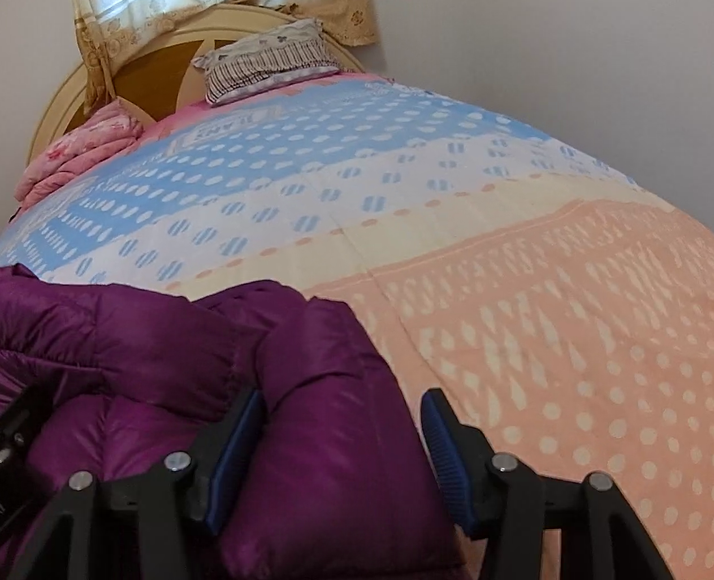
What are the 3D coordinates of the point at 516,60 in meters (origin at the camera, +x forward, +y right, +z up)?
(1.196, 0.738, 1.049)

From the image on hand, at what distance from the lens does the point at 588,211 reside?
26.7cm

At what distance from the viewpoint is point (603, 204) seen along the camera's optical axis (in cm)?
27.7

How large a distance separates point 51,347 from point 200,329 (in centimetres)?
5.6

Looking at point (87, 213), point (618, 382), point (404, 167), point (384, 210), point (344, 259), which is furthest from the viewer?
point (87, 213)

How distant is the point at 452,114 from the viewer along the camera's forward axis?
1.806 ft

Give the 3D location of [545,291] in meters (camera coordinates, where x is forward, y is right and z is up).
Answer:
(0.207, 0.126, 0.000)

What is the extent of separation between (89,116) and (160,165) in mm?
1170

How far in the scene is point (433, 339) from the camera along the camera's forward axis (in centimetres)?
19.8

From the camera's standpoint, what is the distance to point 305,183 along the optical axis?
0.393 meters

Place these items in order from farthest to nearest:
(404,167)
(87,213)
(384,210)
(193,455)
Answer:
1. (87,213)
2. (404,167)
3. (384,210)
4. (193,455)

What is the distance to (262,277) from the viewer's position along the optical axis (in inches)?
10.65

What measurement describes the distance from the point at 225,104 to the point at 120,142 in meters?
0.430

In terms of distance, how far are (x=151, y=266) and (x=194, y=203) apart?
0.135m

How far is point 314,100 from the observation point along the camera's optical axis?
2.612 ft

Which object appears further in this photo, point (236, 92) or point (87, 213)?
point (236, 92)

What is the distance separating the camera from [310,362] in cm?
9.4

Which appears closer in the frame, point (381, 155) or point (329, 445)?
point (329, 445)

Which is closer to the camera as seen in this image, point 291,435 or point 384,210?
point 291,435

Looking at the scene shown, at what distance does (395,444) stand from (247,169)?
0.482m

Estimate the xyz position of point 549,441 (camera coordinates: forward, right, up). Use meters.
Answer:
(0.133, 0.091, -0.069)

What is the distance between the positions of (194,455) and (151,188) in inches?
23.12

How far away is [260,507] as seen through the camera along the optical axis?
6.2cm
